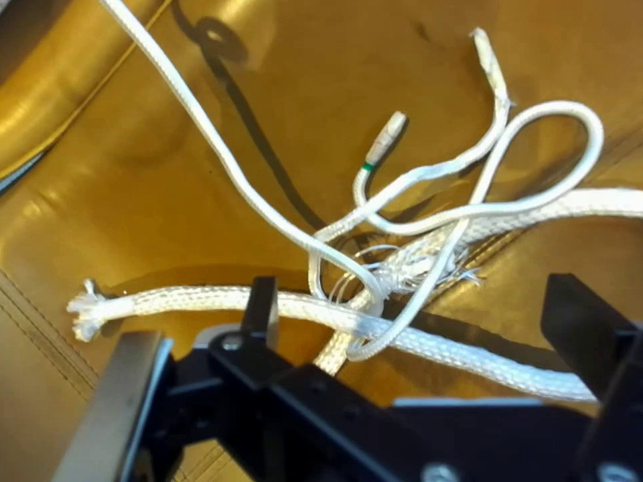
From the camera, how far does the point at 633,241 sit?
24.5cm

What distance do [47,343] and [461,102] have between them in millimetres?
261

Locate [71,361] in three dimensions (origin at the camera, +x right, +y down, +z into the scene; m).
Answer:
(-0.141, 0.068, 0.279)

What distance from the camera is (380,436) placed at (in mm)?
79

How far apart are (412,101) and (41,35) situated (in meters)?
0.218

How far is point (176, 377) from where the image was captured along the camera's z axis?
111mm

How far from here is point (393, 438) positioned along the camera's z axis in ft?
0.257

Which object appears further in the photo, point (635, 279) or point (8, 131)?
point (8, 131)

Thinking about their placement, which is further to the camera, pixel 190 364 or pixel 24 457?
pixel 24 457

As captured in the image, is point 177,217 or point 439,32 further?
point 177,217

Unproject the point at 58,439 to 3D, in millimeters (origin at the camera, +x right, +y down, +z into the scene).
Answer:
(-145, 109, 272)

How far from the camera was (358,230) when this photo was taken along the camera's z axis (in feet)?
0.886

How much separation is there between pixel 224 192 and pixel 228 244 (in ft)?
0.100

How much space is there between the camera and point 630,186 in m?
0.242

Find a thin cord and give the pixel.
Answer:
(232, 169)

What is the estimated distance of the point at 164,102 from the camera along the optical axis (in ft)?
0.922

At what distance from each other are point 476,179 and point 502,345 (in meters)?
0.090

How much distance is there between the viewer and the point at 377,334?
26.0 cm
